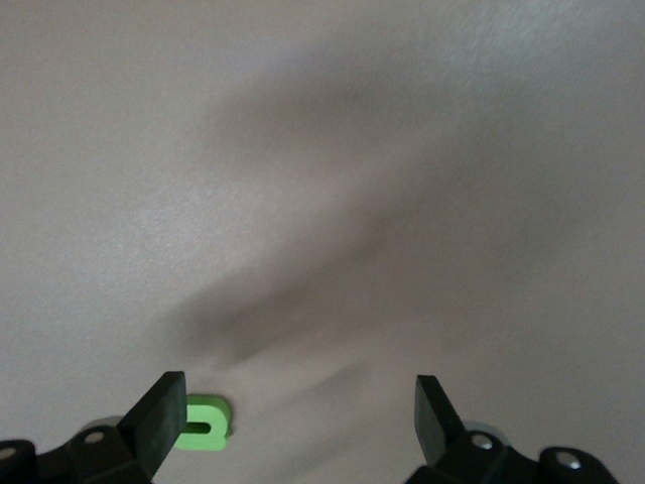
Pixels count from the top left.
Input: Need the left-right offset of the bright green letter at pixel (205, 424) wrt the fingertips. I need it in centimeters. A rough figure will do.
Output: Left by 5 cm
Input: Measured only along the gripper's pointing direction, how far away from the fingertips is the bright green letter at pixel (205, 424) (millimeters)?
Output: 17 mm
